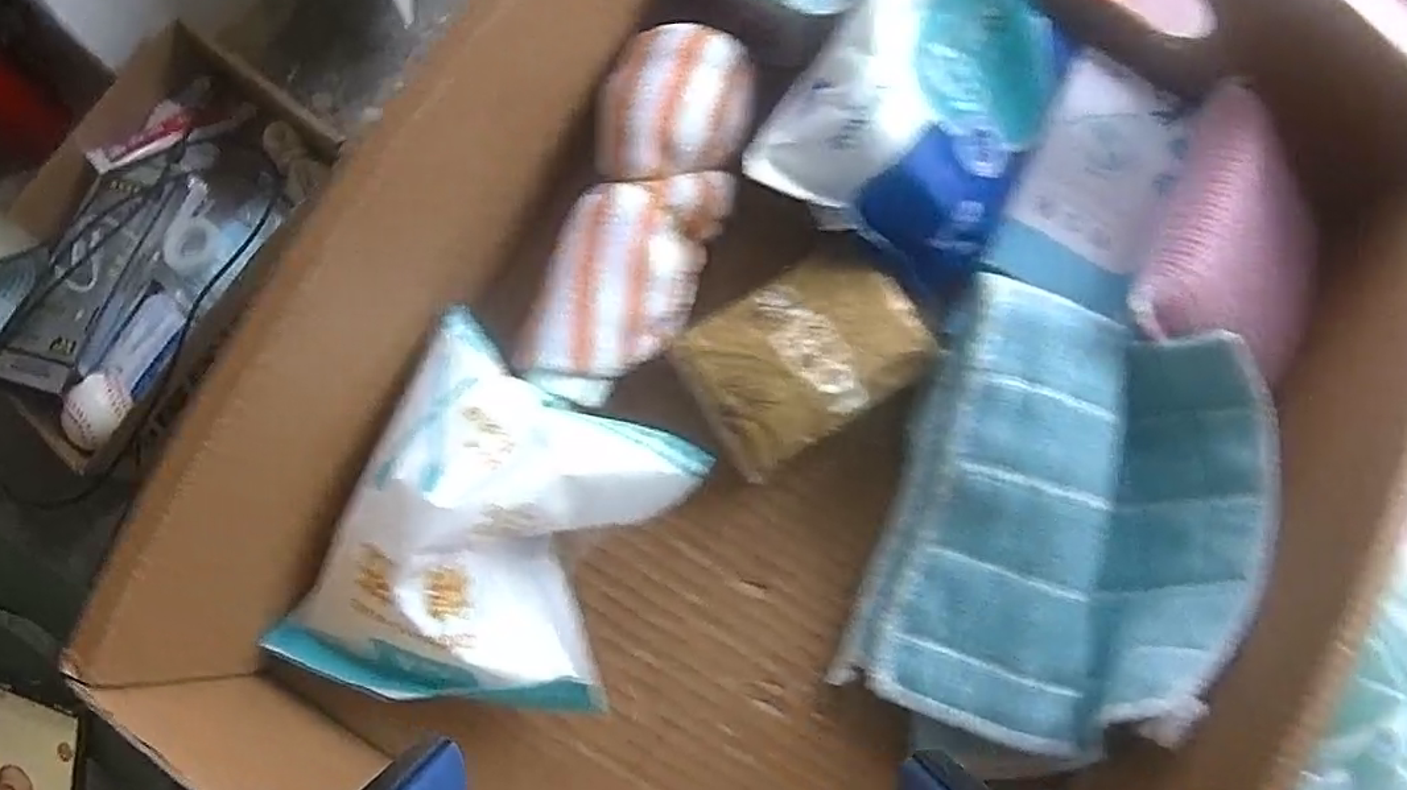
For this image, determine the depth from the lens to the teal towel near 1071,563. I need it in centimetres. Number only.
29.2

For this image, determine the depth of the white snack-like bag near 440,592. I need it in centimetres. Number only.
28.1

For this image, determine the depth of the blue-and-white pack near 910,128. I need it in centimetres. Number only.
27.2

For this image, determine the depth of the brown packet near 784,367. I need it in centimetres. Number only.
30.1

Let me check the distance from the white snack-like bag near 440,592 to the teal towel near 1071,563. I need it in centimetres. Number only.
19.1

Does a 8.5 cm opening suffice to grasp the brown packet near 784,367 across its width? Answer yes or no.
Yes.

